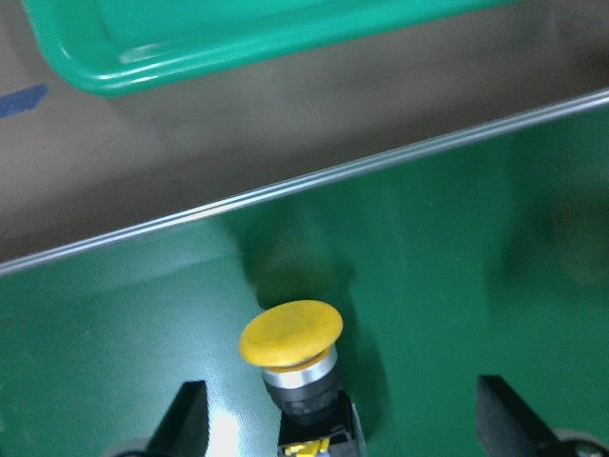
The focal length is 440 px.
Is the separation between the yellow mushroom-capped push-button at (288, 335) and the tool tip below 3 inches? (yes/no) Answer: yes
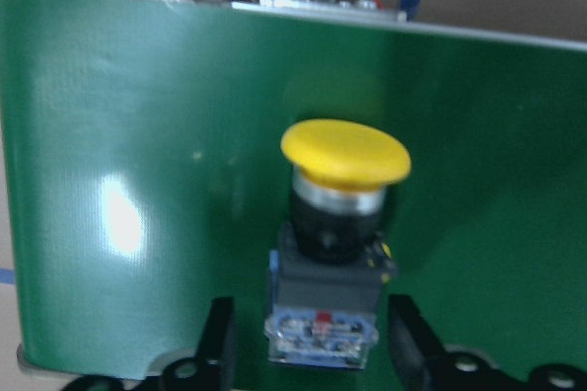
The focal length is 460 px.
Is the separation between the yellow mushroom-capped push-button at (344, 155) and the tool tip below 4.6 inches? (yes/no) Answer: yes
